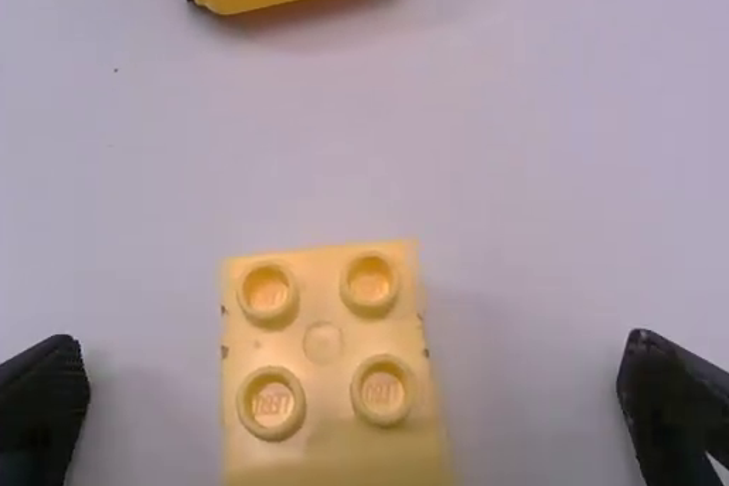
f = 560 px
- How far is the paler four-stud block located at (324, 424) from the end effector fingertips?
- 17 mm.
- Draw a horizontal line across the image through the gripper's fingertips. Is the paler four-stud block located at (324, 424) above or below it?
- Below.
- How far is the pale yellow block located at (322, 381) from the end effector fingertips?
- 15 mm.
